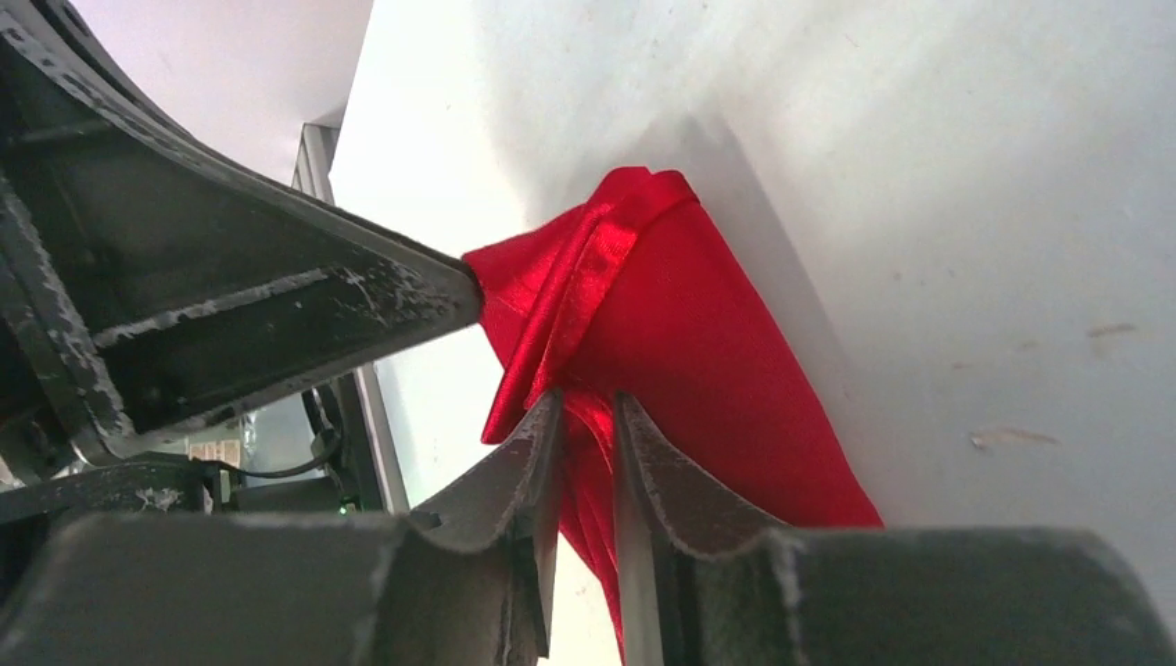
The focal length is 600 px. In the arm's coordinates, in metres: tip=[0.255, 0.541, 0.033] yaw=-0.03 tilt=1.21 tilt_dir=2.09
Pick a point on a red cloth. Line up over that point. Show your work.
Red cloth: at (626, 311)
Spot straight below the gripper: (586, 401)
Error right in the picture ≈ 0.017 m
Error up in the picture ≈ 0.022 m
Picture right, in the arm's axes = (cos(yaw), sin(yaw)) = (cos(-0.03), sin(-0.03)) = (1.000, -0.030)
Picture up, in the arm's axes = (-sin(yaw), cos(yaw)) = (0.030, 1.000)
Move = error right * picture right + error up * picture up = 0.017 * (1.000, -0.030) + 0.022 * (0.030, 1.000) = (0.018, 0.021) m
Goal = tip + move = (0.255, 0.541) + (0.018, 0.021) = (0.273, 0.562) m
Distance to move = sqrt(0.018^2 + 0.021^2) = 0.028 m
Lined up before moving (within 0.02 m)? 0.028 >= 0.02, so no
